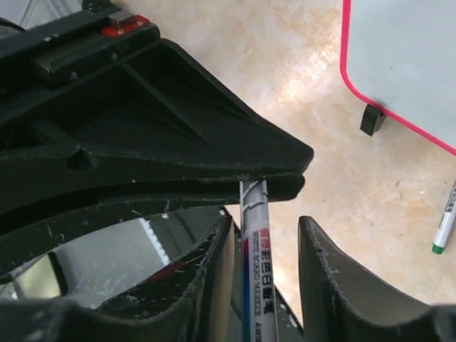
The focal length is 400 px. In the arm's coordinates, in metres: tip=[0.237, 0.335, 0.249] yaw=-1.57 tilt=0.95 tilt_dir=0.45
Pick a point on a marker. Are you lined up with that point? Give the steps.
Marker: pixel (259, 324)
Spot straight below the gripper: (408, 181)
Offset right in the image ~ 0.021 m (measured parallel to the ground, though from here the point appears left of the landing spot)
Offset up in the image ~ -0.019 m
Image right, in the arm's axes = (cos(yaw), sin(yaw)) = (cos(-1.57), sin(-1.57)) = (0.001, -1.000)
Image up, in the arm's axes = (-sin(yaw), cos(yaw)) = (1.000, 0.001)
Move = offset right * image right + offset up * image up = 0.021 * (0.001, -1.000) + (-0.019) * (1.000, 0.001) = (-0.019, -0.021) m
Target = tip + move = (0.237, 0.335) + (-0.019, -0.021) = (0.218, 0.314) m
Distance to move = sqrt((-0.019)**2 + (-0.021)**2) = 0.028 m
Lined up (within 0.02 m)? 0.028 >= 0.02, so no
